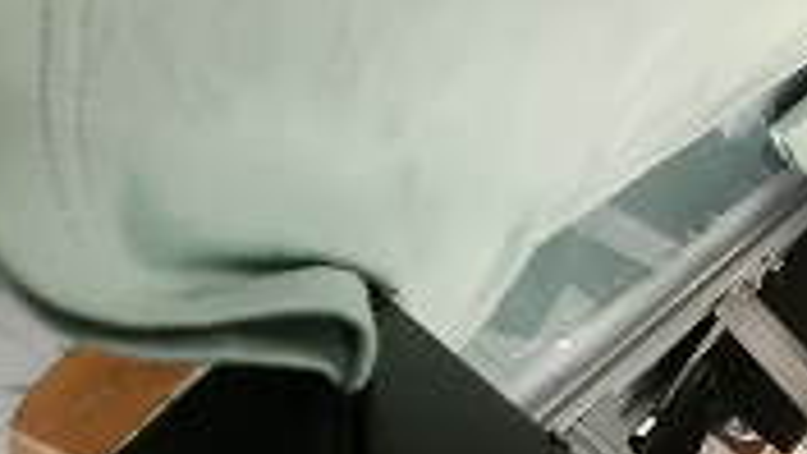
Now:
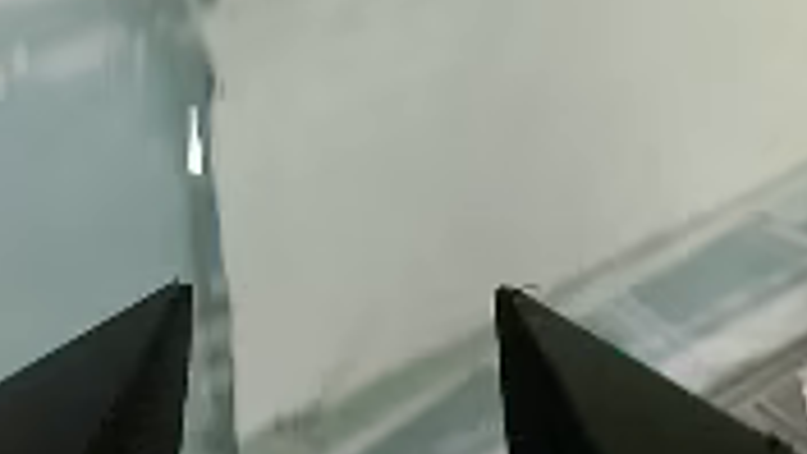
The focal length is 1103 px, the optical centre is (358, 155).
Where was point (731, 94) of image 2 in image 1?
[668, 46]
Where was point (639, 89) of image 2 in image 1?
[586, 30]
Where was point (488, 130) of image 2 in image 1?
[383, 86]
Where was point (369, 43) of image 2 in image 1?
out of view
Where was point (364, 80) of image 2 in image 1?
out of view
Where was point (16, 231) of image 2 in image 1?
out of view
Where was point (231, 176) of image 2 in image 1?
out of view
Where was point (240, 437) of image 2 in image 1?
out of view
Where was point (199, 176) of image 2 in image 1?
out of view
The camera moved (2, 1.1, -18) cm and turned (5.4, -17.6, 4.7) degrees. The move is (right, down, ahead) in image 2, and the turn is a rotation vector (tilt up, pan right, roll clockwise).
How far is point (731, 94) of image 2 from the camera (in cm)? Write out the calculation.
In image 1: (668, 46)
Lens distortion: small
Without the rotation = (668, 46) rotated by (-5.4, 17.6, -4.7) degrees = (1071, 99)
Shift in x = 1071 - 731 = 340 px
Pixels from centre = 1071 - 358 = 713 px
Depth = (focal length * move right - pixels from centre * move ahead) / shift = (1103 * 2 - 713 * (-18)) / 340 = (2206 - (-12834)) / 340 = 15040 / 340 = 44.2 cm
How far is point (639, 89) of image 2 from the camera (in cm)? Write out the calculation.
In image 1: (586, 30)
Lens distortion: small
Without the rotation = (586, 30) rotated by (-5.4, 17.6, -4.7) degrees = (964, 91)
Shift in x = 964 - 639 = 325 px
Pixels from centre = 964 - 358 = 606 px
Depth = (focal length * move right - pixels from centre * move ahead) / shift = (1103 * 2 - 606 * (-18)) / 325 = (2206 - (-10908)) / 325 = 13114 / 325 = 40.4 cm
